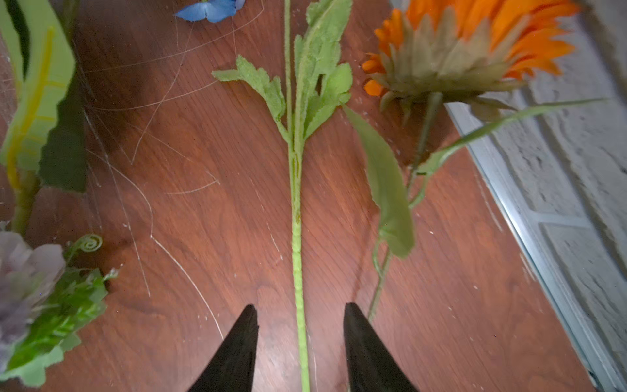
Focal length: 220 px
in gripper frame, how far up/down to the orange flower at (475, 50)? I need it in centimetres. Move 9.8 centimetres up.
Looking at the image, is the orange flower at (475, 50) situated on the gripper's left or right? It's right for the orange flower at (475, 50).
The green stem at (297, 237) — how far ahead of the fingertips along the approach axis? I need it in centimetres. 8.0 centimetres from the fingertips.
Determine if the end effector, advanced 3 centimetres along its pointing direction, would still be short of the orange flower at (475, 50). Yes
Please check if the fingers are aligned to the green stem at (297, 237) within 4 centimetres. Yes
